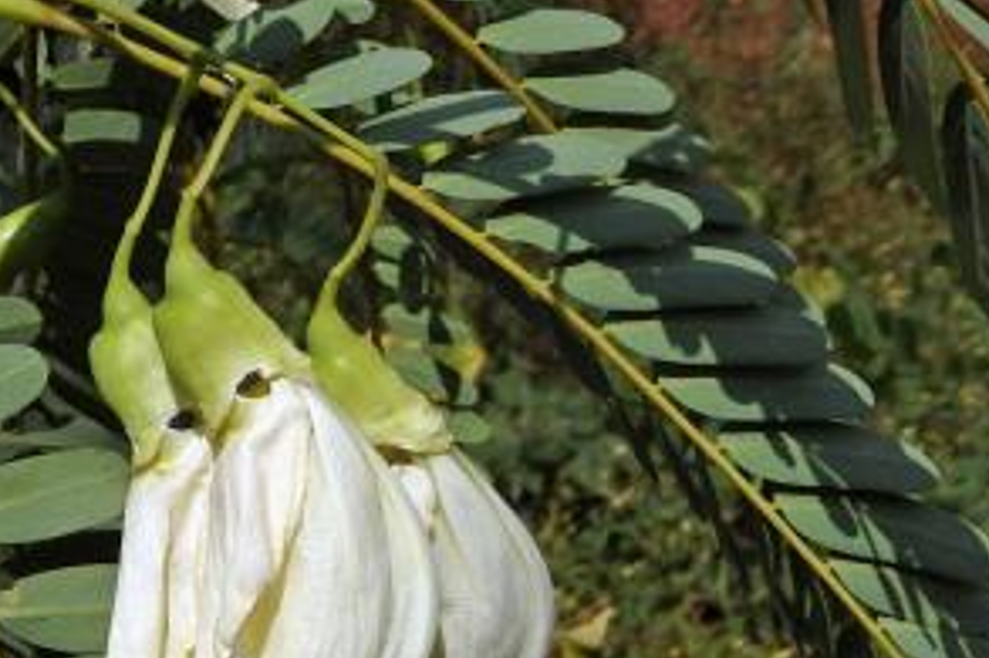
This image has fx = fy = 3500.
The green calyx at pixel (217, 335) appears at a camera distance of 48cm.
From the lens, the large white flower at pixel (248, 595) is about 46cm away.
Taking point (308, 534) as the reference, point (541, 224) is farther away by 9cm.
The distance from the camera to point (345, 369) is 49cm.
